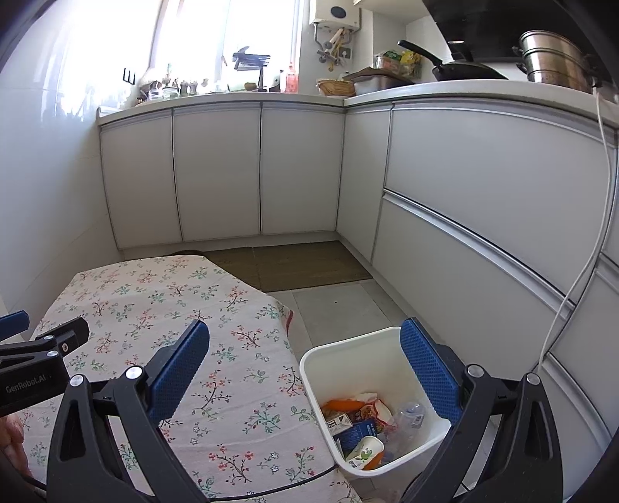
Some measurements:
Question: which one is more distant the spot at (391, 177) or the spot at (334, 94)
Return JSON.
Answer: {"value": "spot at (334, 94)"}

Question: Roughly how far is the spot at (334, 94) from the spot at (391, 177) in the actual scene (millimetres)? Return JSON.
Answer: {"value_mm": 619}

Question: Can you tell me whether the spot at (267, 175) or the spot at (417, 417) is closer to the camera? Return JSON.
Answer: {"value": "spot at (417, 417)"}

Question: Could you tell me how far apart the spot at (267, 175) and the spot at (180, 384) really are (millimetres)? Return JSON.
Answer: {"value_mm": 1077}

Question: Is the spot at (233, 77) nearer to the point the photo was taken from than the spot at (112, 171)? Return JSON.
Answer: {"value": false}

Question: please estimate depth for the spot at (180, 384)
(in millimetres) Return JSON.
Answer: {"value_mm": 73}

